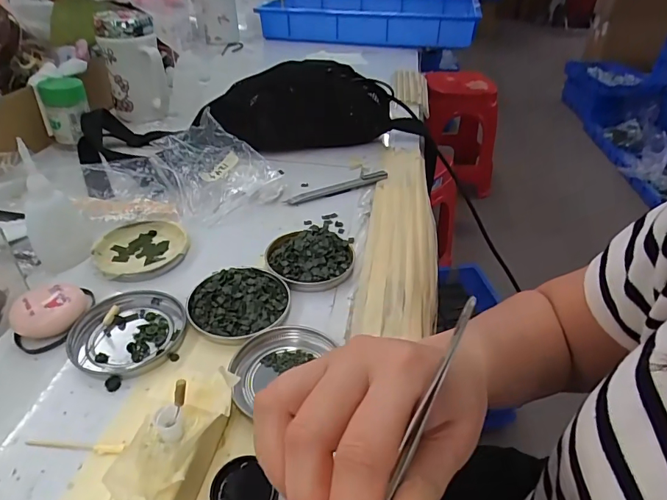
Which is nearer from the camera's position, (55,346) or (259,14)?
(55,346)

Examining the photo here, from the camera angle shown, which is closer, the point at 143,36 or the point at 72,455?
the point at 72,455

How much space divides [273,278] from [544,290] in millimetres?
234

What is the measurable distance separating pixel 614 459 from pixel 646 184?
90.06 inches

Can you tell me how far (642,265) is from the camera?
274 millimetres

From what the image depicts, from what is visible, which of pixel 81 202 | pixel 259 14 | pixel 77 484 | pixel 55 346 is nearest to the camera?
pixel 77 484

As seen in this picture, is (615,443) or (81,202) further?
(81,202)

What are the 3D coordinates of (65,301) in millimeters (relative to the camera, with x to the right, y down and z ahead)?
(-197, 38, 322)

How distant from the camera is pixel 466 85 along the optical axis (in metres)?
1.91

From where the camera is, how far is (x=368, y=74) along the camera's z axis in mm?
1142

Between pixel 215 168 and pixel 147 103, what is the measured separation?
23.8cm

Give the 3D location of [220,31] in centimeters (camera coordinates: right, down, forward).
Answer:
(-26.7, -51.9, 103.9)

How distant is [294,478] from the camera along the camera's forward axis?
15.3 centimetres

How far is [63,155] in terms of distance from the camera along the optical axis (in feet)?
1.85

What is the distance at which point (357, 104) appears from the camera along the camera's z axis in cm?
64.5

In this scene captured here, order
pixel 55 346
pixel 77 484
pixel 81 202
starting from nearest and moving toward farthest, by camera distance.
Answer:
1. pixel 77 484
2. pixel 55 346
3. pixel 81 202

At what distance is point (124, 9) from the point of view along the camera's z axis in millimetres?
653

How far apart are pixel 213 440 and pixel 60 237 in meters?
0.23

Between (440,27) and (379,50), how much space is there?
6.36 inches

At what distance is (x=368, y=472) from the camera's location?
0.466 feet

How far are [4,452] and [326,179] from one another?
382 mm

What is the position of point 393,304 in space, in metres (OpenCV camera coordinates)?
(0.048, 0.044, 0.355)

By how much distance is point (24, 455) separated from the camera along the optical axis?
0.25 metres
